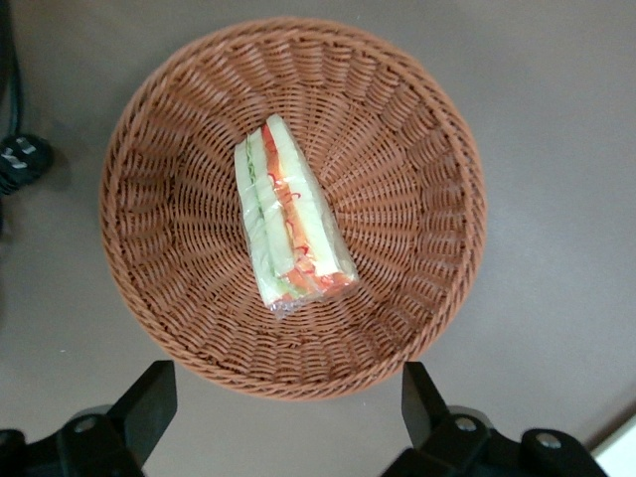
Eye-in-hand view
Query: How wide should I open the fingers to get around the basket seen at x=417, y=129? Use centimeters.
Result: Best guess: 28.9 centimeters.
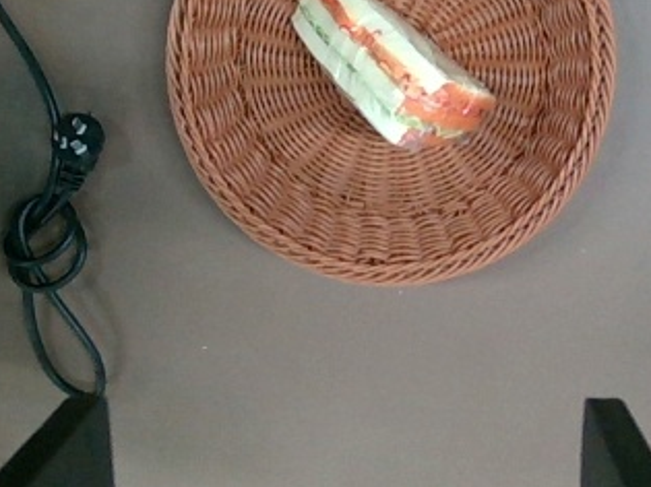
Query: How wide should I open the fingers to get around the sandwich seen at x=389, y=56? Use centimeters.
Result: Best guess: 5.6 centimeters.
